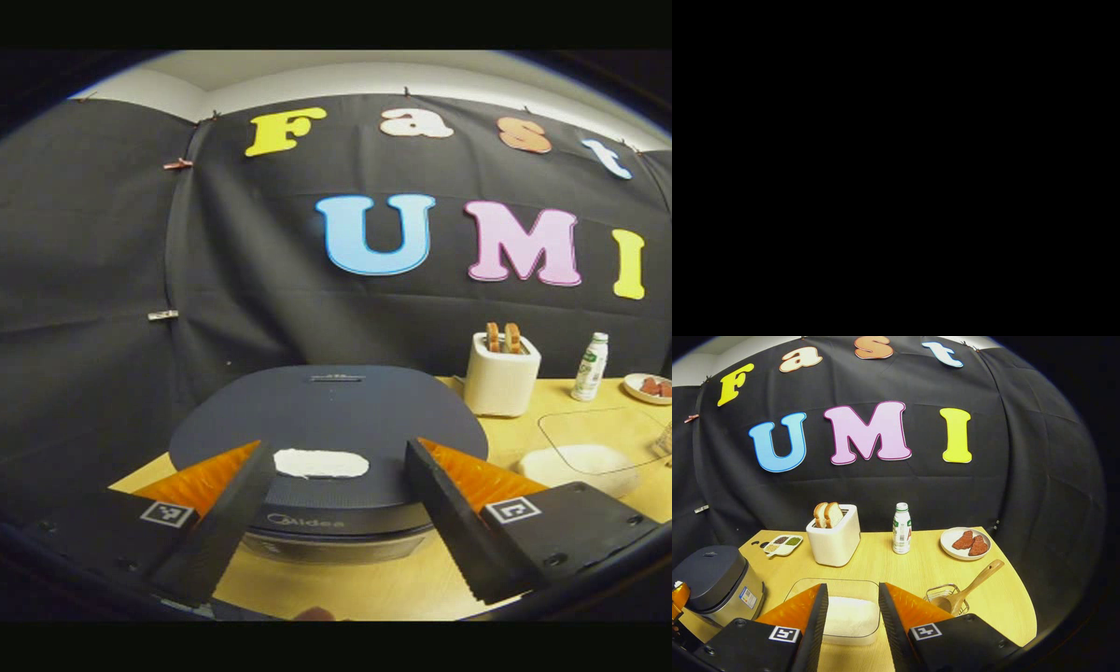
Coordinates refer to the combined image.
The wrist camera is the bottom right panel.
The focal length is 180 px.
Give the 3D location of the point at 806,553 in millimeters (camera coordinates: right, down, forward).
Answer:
(-336, 218, 574)

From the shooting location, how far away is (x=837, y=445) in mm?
695

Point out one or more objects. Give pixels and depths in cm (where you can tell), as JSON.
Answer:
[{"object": "wooden spoon", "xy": [972, 586], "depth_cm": 30.0}, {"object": "small bottle", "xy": [901, 528], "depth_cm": 56.8}, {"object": "wire chopstick holder", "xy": [943, 593]}, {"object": "wooden table", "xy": [914, 575], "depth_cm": 49.6}, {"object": "white toaster", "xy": [833, 537], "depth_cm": 47.2}, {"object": "divided dish", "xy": [781, 545], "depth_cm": 57.6}]

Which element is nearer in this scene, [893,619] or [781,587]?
[893,619]

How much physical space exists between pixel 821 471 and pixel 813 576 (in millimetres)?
520

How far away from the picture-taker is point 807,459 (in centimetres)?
68.9

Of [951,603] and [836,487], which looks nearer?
[951,603]

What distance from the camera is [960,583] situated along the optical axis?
0.442 m

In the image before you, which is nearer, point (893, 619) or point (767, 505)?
point (893, 619)

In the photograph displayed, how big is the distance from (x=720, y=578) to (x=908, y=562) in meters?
0.545

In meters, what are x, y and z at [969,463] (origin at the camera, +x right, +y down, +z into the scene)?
(0.388, -0.229, 0.816)

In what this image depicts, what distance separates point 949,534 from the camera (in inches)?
27.08

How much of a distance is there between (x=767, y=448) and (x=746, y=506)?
37.8 centimetres

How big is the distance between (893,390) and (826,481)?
0.594 meters

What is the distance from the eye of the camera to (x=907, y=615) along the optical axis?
90 mm

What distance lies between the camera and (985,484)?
867 millimetres

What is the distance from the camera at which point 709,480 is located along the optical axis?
497 mm

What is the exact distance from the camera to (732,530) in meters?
0.629
